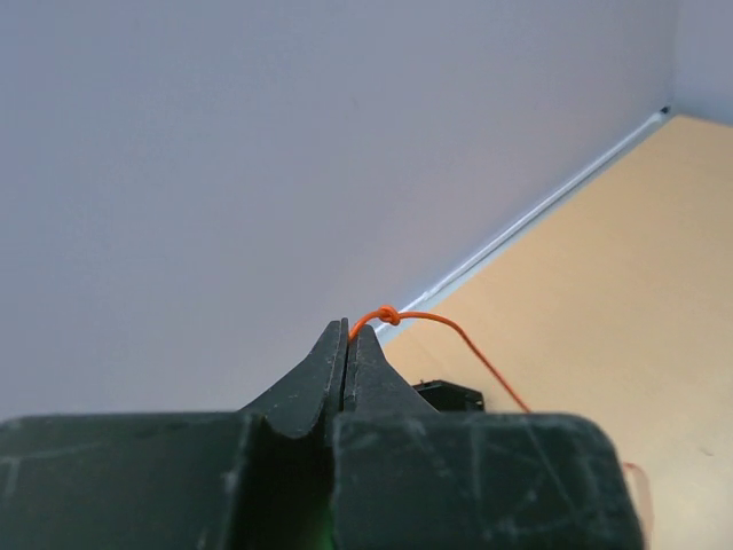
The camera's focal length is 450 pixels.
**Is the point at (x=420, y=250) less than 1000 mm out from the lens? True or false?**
true

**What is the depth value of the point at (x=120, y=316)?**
498 mm

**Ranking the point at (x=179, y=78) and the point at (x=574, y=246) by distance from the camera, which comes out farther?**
the point at (x=574, y=246)

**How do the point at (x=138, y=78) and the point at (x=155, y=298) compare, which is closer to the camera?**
the point at (x=138, y=78)

